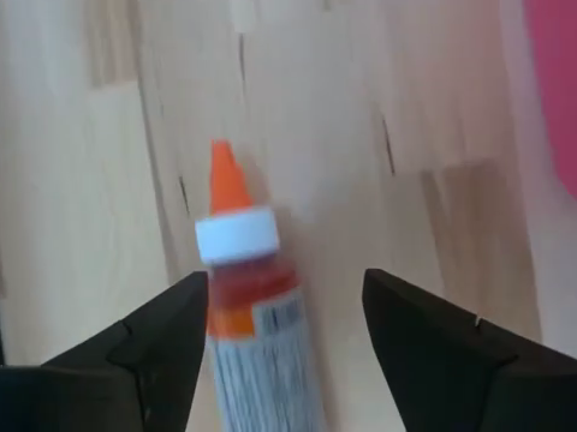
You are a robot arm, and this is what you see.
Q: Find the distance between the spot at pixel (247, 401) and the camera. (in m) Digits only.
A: 0.123
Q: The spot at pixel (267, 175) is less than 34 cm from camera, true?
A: Yes.
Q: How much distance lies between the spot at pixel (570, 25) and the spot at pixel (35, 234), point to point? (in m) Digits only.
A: 0.217
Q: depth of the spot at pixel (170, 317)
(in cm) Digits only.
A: 7.3
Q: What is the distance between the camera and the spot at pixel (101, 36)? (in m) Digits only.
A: 0.159
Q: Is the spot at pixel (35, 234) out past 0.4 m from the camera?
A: No.
